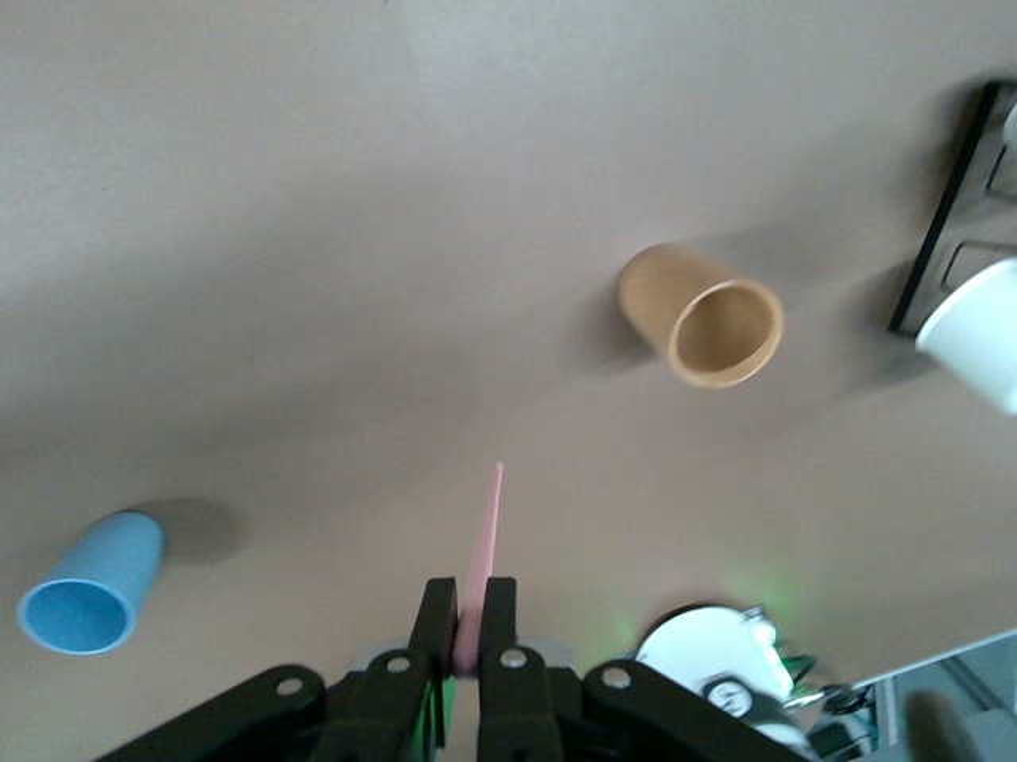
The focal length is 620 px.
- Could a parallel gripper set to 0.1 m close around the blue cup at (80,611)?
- Yep.
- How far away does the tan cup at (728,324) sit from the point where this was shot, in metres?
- Around 0.487 m.
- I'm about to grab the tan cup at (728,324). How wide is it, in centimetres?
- Around 7.7 cm.
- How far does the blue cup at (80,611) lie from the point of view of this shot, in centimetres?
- Around 51.4 cm.
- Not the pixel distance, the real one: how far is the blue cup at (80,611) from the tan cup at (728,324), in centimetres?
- Around 58.8 cm.
